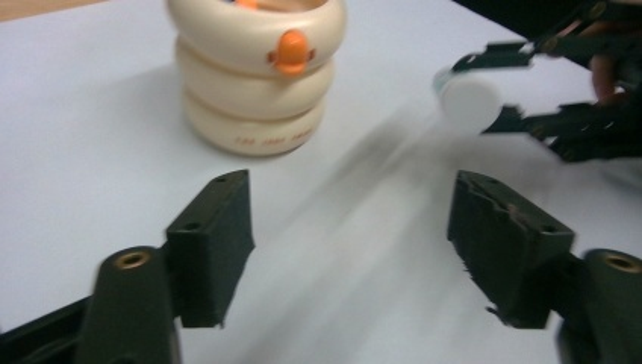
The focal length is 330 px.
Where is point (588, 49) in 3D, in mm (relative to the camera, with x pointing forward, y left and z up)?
(164, -134, 67)

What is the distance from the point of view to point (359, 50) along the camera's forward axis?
1.159 feet

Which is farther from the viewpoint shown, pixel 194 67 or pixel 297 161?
pixel 297 161

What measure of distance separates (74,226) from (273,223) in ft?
0.351

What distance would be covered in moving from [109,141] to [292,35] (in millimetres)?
143

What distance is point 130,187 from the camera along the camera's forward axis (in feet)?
0.648

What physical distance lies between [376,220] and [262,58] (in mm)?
123

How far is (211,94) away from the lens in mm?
191

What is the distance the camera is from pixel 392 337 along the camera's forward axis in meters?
0.176

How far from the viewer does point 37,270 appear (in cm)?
16.0

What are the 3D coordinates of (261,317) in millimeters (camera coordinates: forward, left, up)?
(168, 31, -69)

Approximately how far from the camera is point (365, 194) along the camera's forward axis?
0.232m

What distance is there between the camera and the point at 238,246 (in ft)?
0.292

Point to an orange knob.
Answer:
(291, 50)

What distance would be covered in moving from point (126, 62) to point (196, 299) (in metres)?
0.263

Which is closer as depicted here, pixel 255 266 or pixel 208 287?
pixel 208 287

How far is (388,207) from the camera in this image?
0.753ft
